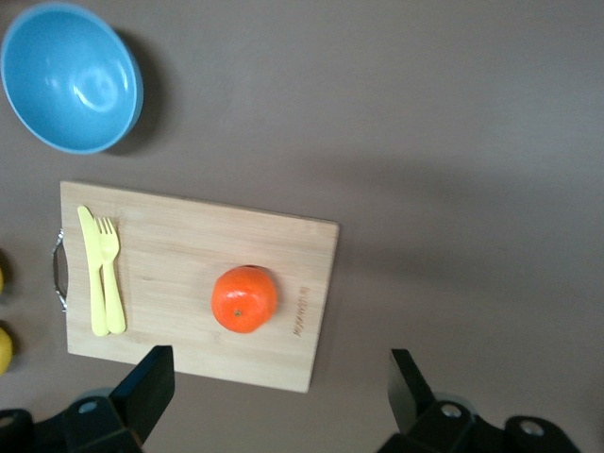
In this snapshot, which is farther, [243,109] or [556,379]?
[556,379]

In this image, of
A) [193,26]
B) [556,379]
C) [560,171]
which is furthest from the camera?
[556,379]

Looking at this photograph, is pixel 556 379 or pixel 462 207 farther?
pixel 556 379

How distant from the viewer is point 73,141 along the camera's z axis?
0.392 meters

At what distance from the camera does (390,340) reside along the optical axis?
0.481 m

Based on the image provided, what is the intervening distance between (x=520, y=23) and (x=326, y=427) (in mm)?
555

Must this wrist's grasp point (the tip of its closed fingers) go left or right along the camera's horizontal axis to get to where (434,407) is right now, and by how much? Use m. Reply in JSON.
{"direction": "right", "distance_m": 0.050}

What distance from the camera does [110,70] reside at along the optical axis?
0.390 metres

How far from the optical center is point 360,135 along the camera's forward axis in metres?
0.411

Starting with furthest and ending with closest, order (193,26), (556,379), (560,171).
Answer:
(556,379)
(560,171)
(193,26)

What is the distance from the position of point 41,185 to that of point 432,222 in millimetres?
476

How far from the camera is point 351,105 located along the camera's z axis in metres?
0.403

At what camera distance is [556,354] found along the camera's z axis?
479 mm

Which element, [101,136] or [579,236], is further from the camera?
[579,236]

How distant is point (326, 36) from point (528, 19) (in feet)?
0.686

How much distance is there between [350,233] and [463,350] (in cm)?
22.4

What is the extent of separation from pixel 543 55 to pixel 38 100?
21.04 inches

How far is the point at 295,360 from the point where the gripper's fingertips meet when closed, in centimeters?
33.6

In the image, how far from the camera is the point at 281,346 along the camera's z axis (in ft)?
1.565

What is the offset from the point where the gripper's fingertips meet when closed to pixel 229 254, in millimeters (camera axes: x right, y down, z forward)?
(-80, -34, 278)

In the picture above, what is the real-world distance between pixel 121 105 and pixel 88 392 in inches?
15.97

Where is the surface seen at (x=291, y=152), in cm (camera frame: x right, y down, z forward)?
(-1.6, -8.9, 41.9)

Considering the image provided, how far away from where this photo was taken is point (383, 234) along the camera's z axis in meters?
0.442

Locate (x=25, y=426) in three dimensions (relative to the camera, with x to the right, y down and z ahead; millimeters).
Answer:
(-77, 54, 100)

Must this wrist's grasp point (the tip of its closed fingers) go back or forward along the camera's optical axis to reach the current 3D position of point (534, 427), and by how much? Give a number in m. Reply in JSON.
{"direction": "back", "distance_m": 0.067}

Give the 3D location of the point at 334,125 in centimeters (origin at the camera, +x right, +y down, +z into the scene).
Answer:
(3.3, -11.7, 40.9)

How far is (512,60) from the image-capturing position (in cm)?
38.5
